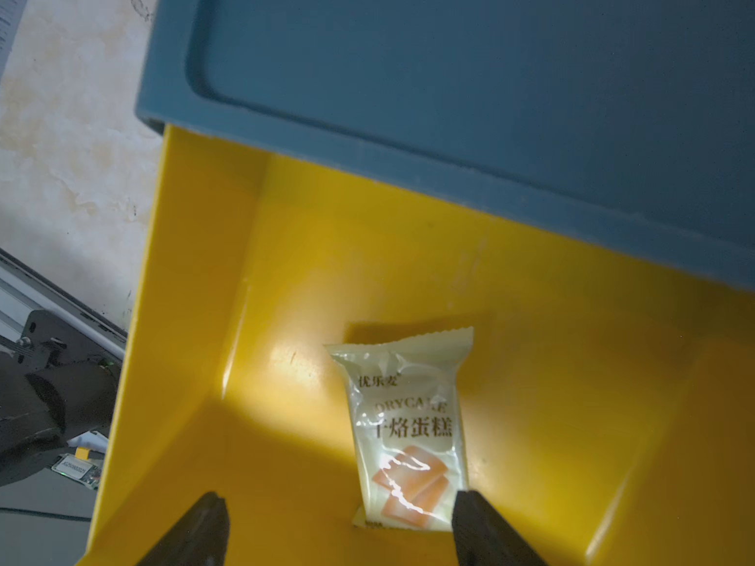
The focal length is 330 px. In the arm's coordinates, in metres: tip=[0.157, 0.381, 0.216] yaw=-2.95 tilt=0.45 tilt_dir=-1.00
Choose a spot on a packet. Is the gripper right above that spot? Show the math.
Packet: at (399, 376)
Spot straight below the gripper: (372, 433)
Gap right in the image ≈ 0.010 m
Gap up in the image ≈ 0.022 m
Image right, in the arm's axes = (cos(yaw), sin(yaw)) = (cos(-2.95), sin(-2.95)) = (-0.982, -0.190)
Image up, in the arm's axes = (-sin(yaw), cos(yaw)) = (0.190, -0.982)
Move = gap right × image right + gap up × image up = 0.010 × (-0.982, -0.190) + 0.022 × (0.190, -0.982) = (-0.006, -0.024) m
Target = tip + move = (0.157, 0.381) + (-0.006, -0.024) = (0.151, 0.357) m
Length of the move = √((-0.006)² + (-0.024)²) = 0.025 m
Lined up (within 0.02 m)? 0.025 ≥ 0.02, so no
